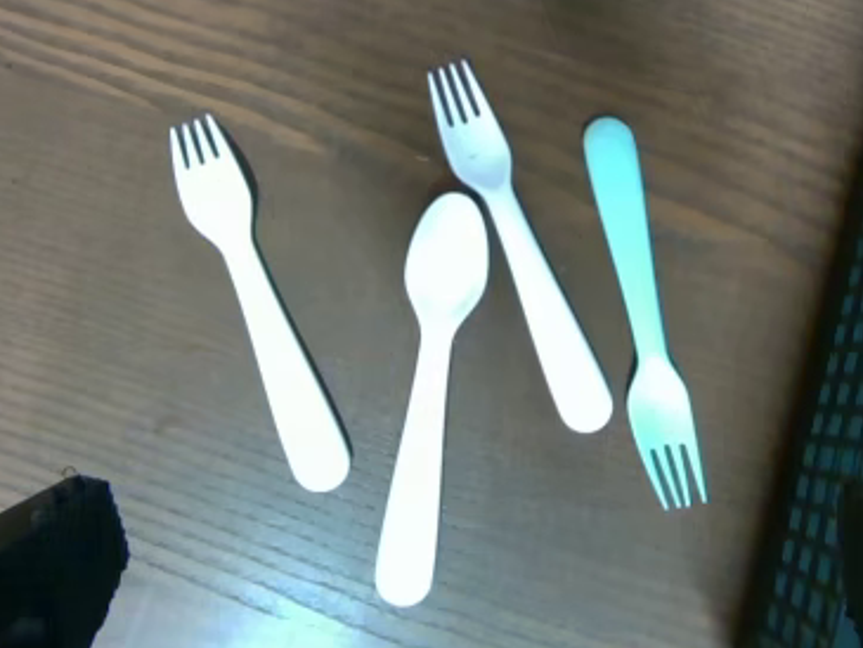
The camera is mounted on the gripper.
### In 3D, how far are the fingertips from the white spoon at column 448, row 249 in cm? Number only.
21.8

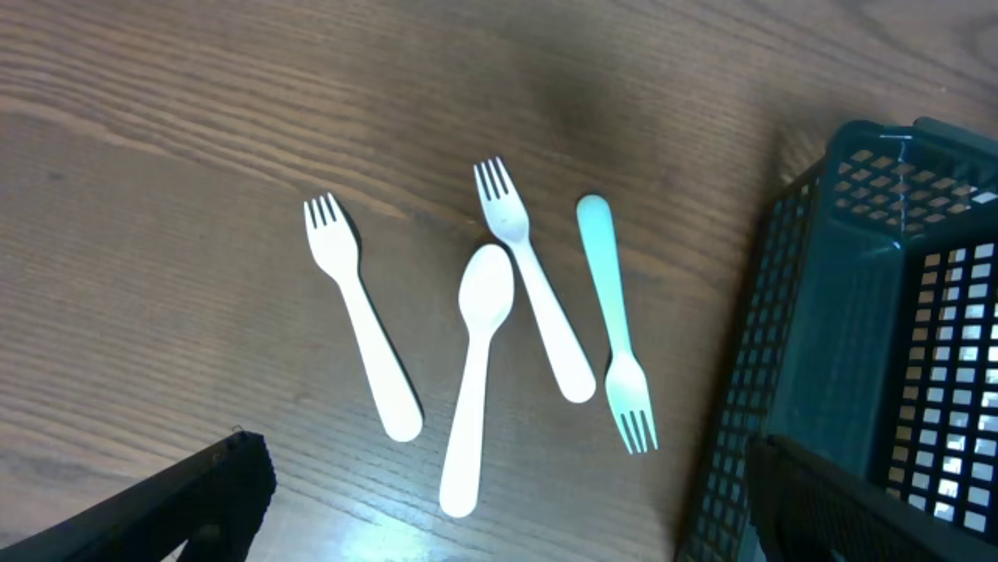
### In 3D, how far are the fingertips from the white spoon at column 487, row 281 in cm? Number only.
21.9

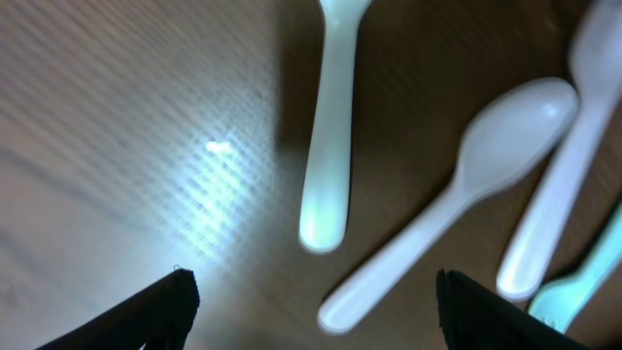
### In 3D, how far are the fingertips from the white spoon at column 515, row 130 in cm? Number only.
11.1

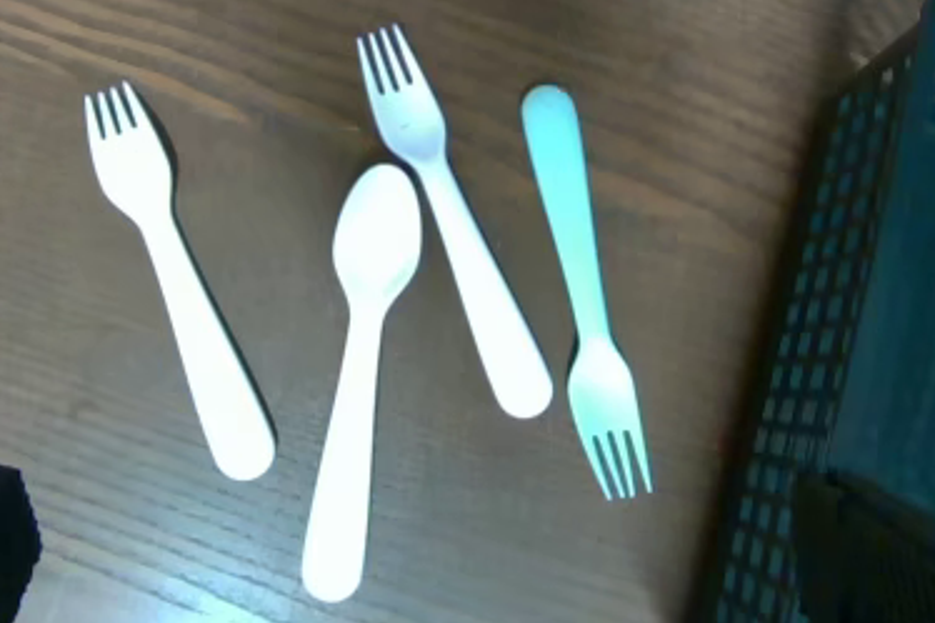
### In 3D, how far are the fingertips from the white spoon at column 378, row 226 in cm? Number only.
21.8

